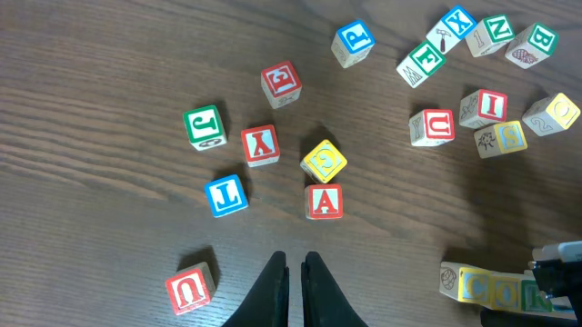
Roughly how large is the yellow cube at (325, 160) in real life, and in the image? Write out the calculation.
Actual size: about 3.4 cm
Opposite edges: (310, 175), (337, 149)
Size in pixels = sqrt((337 - 310)^2 + (175 - 149)^2) = 37 px
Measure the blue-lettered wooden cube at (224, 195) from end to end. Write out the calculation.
Actual size: about 3.0 cm
Opposite edges: (209, 201), (243, 190)
Size in pixels = sqrt((243 - 209)^2 + (201 - 190)^2) = 36 px
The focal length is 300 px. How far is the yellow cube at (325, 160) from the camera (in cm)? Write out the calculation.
Depth = focal length * actual size / size in pixels = 300 * 3.4 / 37 = 27.6 cm
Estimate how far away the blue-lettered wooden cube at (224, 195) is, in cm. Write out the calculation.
Depth = focal length * actual size / size in pixels = 300 * 3.0 / 36 = 25.0 cm
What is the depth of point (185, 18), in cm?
31.0
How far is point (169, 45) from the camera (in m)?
0.303
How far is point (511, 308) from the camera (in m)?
0.263
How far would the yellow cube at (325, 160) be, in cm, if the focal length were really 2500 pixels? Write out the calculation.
Depth = focal length * actual size / size in pixels = 2500 * 3.4 / 37 = 229.7 cm
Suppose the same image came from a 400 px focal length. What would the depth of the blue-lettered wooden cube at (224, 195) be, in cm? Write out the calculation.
Depth = focal length * actual size / size in pixels = 400 * 3.0 / 36 = 33.3 cm
